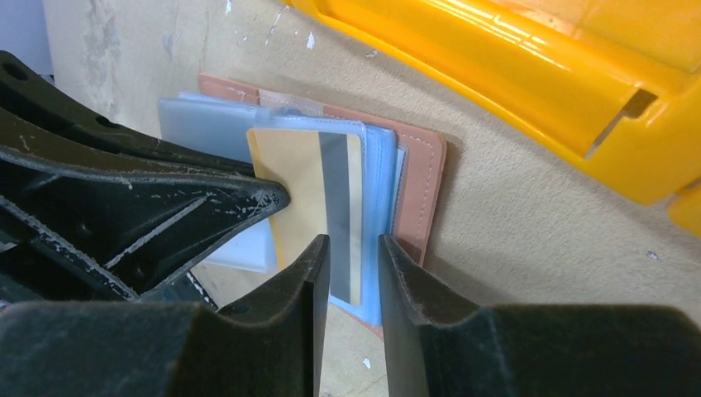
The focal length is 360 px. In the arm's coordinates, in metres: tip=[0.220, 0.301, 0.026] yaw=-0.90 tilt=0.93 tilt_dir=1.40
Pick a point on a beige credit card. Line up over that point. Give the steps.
Beige credit card: pixel (310, 160)
Spot straight below the gripper: (369, 234)
Offset right in the image ≈ -0.024 m
Offset up in the image ≈ 0.031 m
Image right, in the arm's axes = (cos(yaw), sin(yaw)) = (cos(-0.90), sin(-0.90)) = (0.622, -0.783)
Image up, in the arm's axes = (-sin(yaw), cos(yaw)) = (0.783, 0.622)
Move = offset right * image right + offset up * image up = -0.024 * (0.622, -0.783) + 0.031 * (0.783, 0.622) = (0.009, 0.038) m
New position = tip + move = (0.220, 0.301) + (0.009, 0.038) = (0.229, 0.339) m
Length of the move = sqrt(0.009^2 + 0.038^2) = 0.039 m
Lined up to begin with (within 0.02 m)? 0.039 >= 0.02, so no
